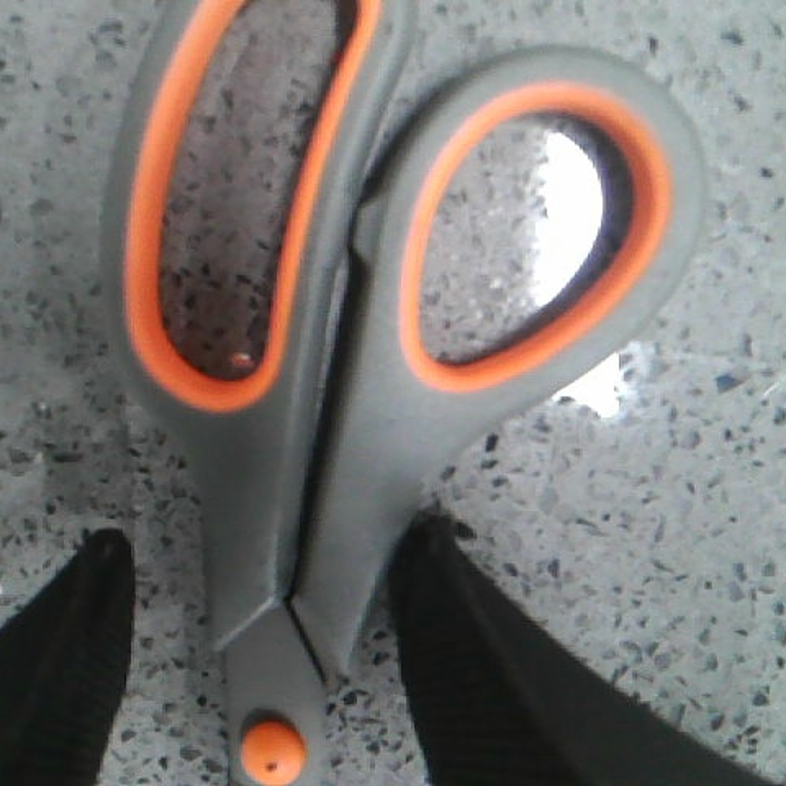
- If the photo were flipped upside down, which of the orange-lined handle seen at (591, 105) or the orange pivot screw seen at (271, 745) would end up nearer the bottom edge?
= the orange-lined handle
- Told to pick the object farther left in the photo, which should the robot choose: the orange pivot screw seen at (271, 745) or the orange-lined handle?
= the orange pivot screw
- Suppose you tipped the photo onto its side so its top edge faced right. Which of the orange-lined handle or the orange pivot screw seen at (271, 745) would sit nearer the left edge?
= the orange pivot screw
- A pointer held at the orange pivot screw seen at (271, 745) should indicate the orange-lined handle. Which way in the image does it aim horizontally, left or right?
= right
